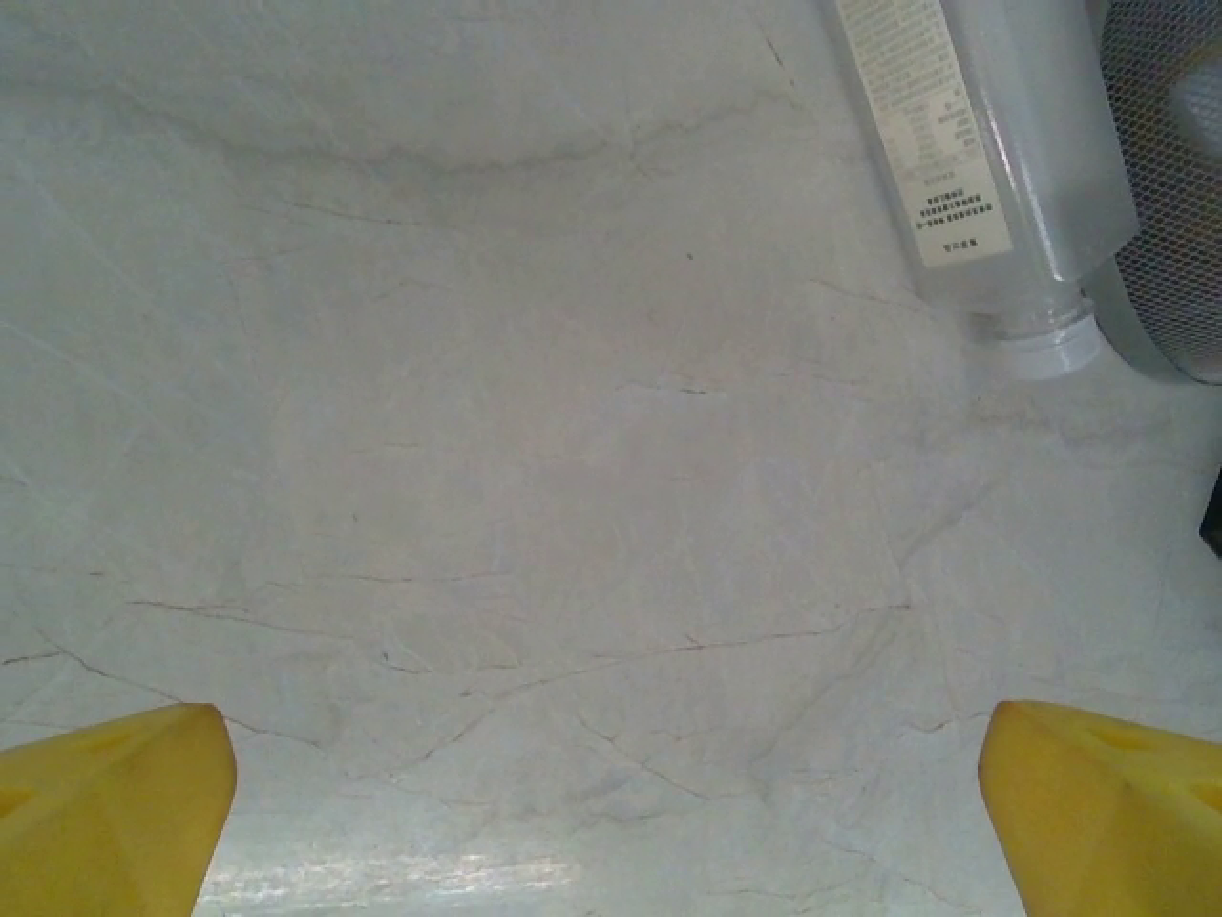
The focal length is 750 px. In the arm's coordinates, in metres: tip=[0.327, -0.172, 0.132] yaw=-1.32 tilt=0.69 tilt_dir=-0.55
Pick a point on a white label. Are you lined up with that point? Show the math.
White label: at (902, 42)
Spot straight below the gripper: (379, 603)
Gap right in the picture ~ 0.149 m
Gap up in the picture ~ 0.163 m
Picture right, in the arm's axes = (cos(yaw), sin(yaw)) = (cos(-1.32), sin(-1.32)) = (0.248, -0.969)
Picture up, in the arm's axes = (-sin(yaw), cos(yaw)) = (0.969, 0.248)
Move = gap right * picture right + gap up * picture up = 0.149 * (0.248, -0.969) + 0.163 * (0.969, 0.248) = (0.195, -0.104) m
Goal = tip + move = (0.327, -0.172) + (0.195, -0.104) = (0.522, -0.276) m
Length of the move = sqrt(0.195**2 + (-0.104)**2) = 0.221 m
Lined up (within 0.02 m)? 0.221 >= 0.02, so no
